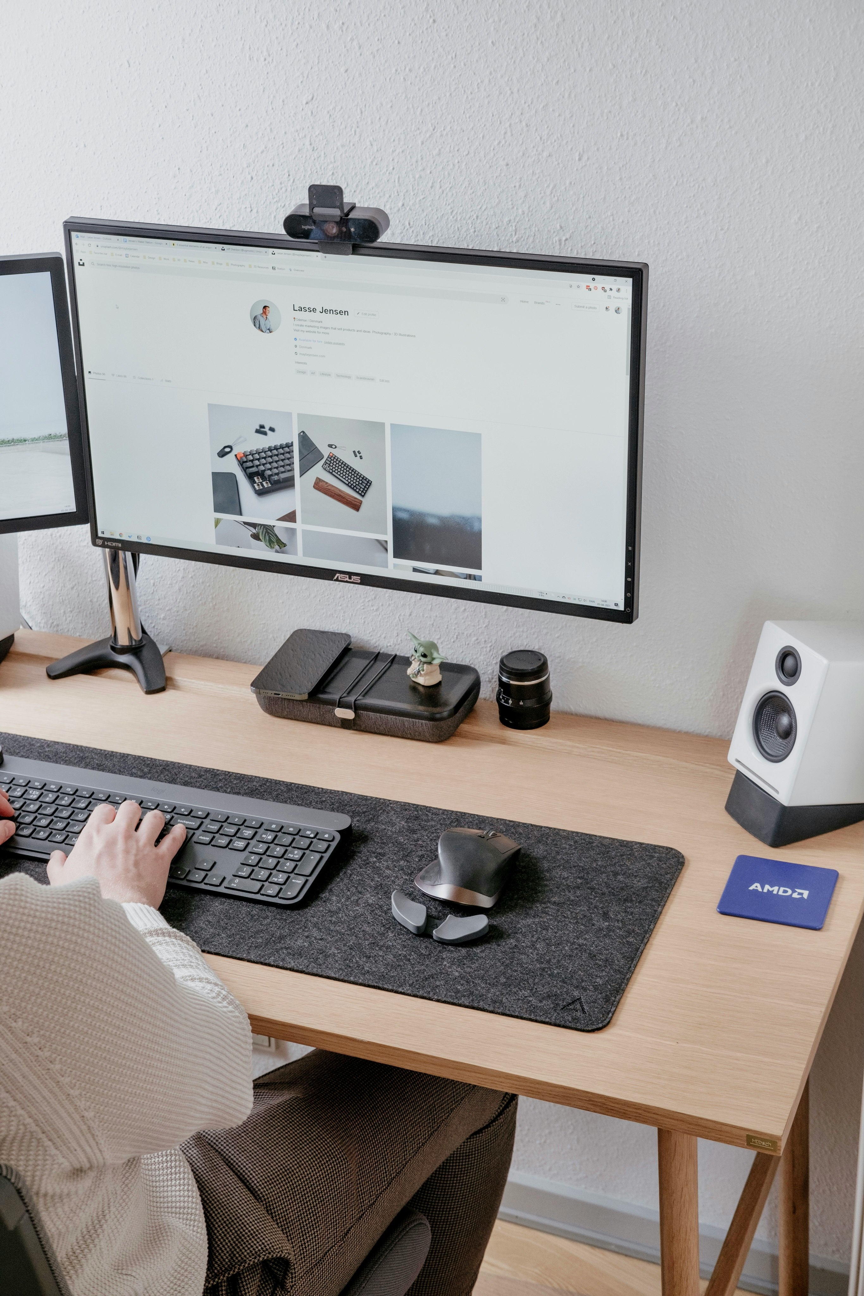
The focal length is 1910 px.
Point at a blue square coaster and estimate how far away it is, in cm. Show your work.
Location: (779, 892)
Opposite edges: (724, 888), (830, 896)
Size in the image = sqrt((830 - 724)^2 + (896 - 888)^2) = 106 px
True size: about 9.4 cm
Distance from the camera = focal length * true size / size in the image = 1910 * 9.4 / 106 = 169.4 cm
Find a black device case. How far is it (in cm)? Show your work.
Location: (363, 690)
Opposite edges: (259, 674), (472, 705)
Size in the image = sqrt((472 - 259)^2 + (705 - 674)^2) = 215 px
True size: about 22.1 cm
Distance from the camera = focal length * true size / size in the image = 1910 * 22.1 / 215 = 196.3 cm
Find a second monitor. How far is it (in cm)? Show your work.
Location: (365, 411)
Opposite edges: (78, 357), (637, 462)
Size in the image = sqrt((637 - 78)^2 + (462 - 357)^2) = 569 px
True size: about 55.1 cm
Distance from the camera = focal length * true size / size in the image = 1910 * 55.1 / 569 = 185.0 cm
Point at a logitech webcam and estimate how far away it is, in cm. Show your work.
Location: (334, 221)
Opposite edges: (286, 215), (389, 227)
Size in the image = sqrt((389 - 286)^2 + (227 - 215)^2) = 104 px
True size: about 9.6 cm
Distance from the camera = focal length * true size / size in the image = 1910 * 9.6 / 104 = 176.3 cm
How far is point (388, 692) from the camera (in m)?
1.95
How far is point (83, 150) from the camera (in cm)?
199.1
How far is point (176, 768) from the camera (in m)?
1.88
